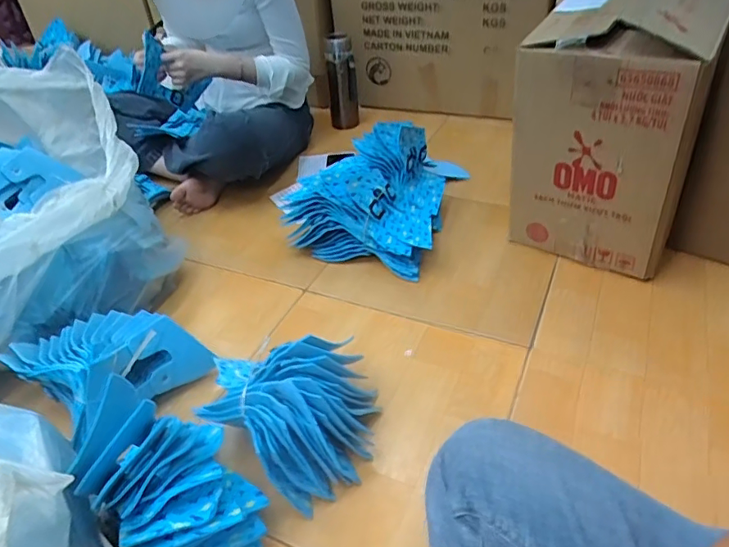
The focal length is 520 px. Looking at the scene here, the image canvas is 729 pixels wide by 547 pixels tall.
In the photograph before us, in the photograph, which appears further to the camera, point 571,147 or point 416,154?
point 416,154

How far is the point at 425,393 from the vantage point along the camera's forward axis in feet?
2.477

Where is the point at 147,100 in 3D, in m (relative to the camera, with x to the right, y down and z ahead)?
(-0.561, -0.447, 1.349)

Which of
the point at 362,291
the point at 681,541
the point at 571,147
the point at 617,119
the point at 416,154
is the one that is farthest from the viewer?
the point at 416,154

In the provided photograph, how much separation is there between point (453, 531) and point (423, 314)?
0.469 metres

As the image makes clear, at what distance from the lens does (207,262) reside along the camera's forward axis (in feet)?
3.554

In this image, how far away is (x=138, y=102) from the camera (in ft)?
4.424

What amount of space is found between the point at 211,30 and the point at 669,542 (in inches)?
56.01

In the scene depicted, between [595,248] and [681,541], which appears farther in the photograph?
[595,248]

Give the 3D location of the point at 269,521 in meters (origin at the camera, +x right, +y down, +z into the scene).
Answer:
(-0.115, 0.299, 0.631)

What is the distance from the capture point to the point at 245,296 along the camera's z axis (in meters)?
0.925

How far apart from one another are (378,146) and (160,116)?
67.9 centimetres

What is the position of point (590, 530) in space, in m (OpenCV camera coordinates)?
(0.179, 0.204, 0.415)

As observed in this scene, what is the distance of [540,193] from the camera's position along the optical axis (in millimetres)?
906

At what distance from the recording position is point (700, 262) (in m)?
0.883

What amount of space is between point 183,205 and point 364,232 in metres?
0.484

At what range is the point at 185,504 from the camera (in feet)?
1.773

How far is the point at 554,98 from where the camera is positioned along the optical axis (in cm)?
74.5

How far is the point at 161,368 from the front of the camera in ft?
2.477

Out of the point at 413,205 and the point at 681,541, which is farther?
the point at 413,205

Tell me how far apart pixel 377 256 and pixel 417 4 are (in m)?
0.862

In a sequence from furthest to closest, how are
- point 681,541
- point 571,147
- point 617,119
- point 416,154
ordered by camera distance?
point 416,154, point 571,147, point 617,119, point 681,541

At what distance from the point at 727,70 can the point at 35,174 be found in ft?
3.683
